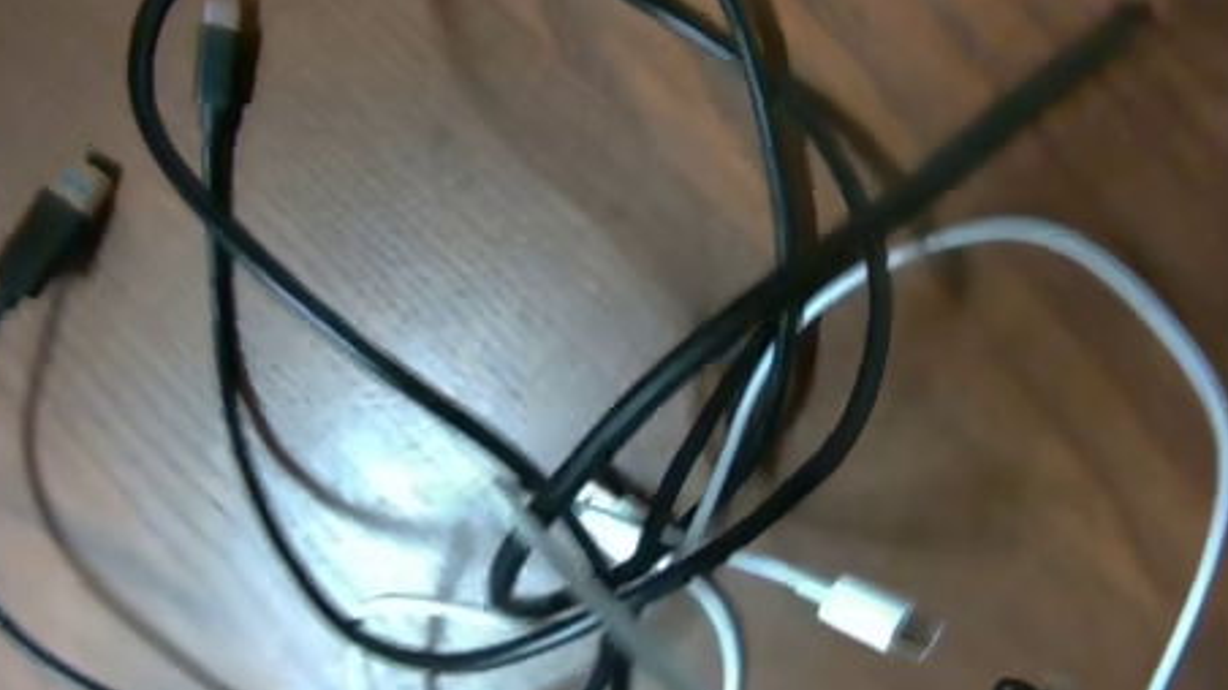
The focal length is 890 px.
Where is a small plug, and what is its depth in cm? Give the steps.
Position in the image: (50, 245)
Edges: (9, 305), (105, 160)
Apparent size = √((105 - 9)² + (305 - 160)²) = 174 px
Physical size ≈ 5.0 cm
Distance = focal length × physical size / apparent size = 890 × 5.0 / 174 = 25.6 cm
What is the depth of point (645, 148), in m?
0.205
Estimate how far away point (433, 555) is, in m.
0.240
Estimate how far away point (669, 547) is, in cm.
22.3
